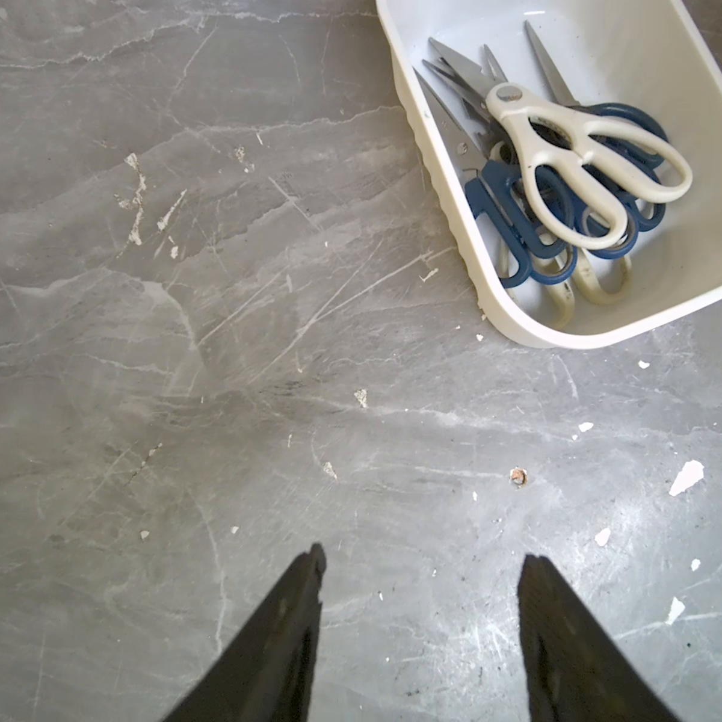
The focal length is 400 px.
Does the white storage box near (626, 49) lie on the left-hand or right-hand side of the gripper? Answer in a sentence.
The white storage box near (626, 49) lies to the gripper's right.
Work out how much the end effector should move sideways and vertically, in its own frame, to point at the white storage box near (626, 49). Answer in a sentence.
The sideways and vertical offset from the gripper's axis to the white storage box near (626, 49) is 142 mm right and 135 mm up.
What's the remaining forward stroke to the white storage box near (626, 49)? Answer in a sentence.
The approach-axis offset between the TCP and the white storage box near (626, 49) is 262 mm.
